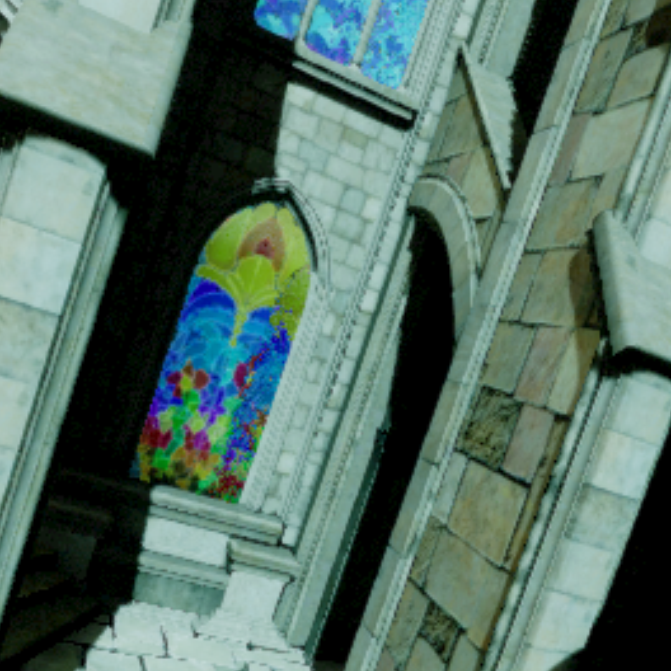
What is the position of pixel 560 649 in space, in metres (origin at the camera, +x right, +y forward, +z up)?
(1.70, 5.83, -2.37)

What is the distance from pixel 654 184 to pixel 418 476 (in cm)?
353

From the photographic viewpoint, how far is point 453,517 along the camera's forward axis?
7.28 meters

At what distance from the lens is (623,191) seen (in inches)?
251

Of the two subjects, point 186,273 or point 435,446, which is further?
point 186,273

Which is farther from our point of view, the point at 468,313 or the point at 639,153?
the point at 468,313

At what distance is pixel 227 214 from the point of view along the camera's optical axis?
11222 mm

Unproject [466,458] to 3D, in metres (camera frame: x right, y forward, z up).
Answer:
(1.23, 7.44, -1.17)

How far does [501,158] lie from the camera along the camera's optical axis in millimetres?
9094

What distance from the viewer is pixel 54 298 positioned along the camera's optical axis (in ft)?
15.6

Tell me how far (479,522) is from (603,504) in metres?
1.30

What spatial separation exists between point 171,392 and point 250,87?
9661 mm

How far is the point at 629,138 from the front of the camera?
22.1 feet

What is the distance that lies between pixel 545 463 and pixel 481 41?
7.14 metres

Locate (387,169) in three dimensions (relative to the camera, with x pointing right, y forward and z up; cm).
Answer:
(76, 1165, 225)

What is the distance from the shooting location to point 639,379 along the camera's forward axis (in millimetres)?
5824

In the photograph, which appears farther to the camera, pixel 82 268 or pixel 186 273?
pixel 186 273

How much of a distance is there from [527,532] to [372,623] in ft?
8.35

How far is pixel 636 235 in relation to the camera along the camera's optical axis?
6294 mm

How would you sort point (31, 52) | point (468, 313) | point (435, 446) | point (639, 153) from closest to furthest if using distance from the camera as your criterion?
point (31, 52), point (639, 153), point (435, 446), point (468, 313)

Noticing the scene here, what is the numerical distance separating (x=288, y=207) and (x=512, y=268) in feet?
14.7

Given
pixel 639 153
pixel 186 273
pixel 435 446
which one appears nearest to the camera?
pixel 639 153

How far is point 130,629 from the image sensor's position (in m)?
10.0
